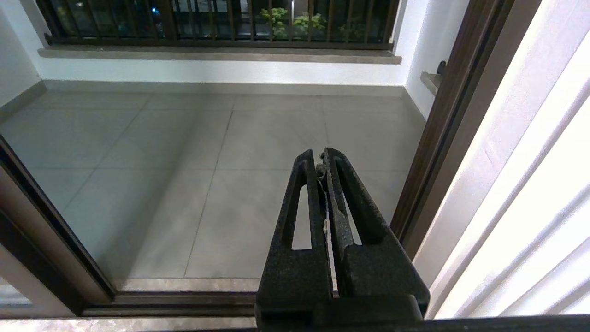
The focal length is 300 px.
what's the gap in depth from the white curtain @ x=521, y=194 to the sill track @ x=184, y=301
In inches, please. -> 20.7
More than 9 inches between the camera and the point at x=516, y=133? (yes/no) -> Yes.
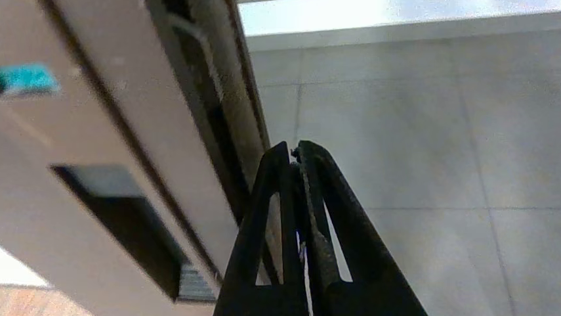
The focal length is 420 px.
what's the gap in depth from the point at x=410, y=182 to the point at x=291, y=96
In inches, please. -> 10.8
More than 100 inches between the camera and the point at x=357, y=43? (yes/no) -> No.
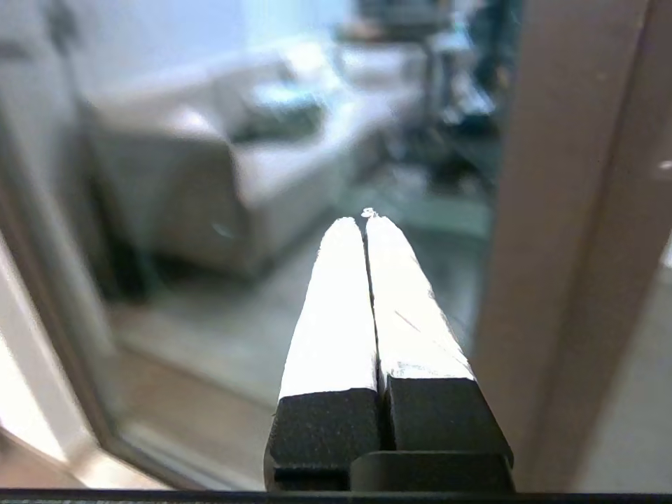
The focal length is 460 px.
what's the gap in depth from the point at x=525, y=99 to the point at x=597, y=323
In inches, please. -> 4.5
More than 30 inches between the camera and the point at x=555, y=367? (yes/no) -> No.
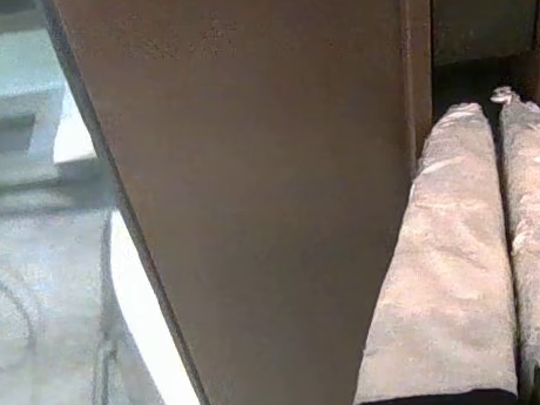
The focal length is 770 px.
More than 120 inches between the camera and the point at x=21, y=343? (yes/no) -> No.
